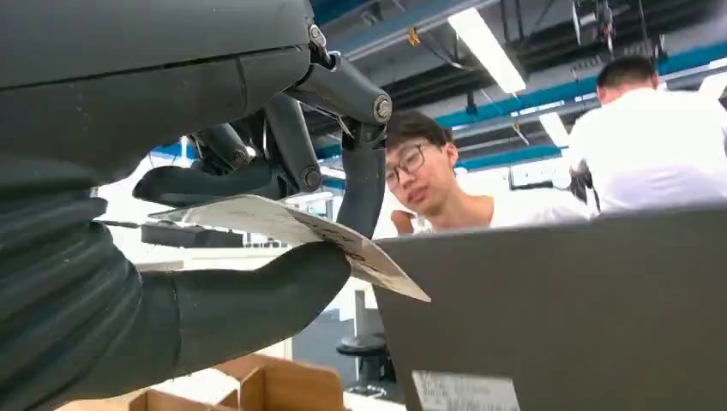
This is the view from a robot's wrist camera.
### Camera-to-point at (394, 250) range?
approximately 8.7 inches

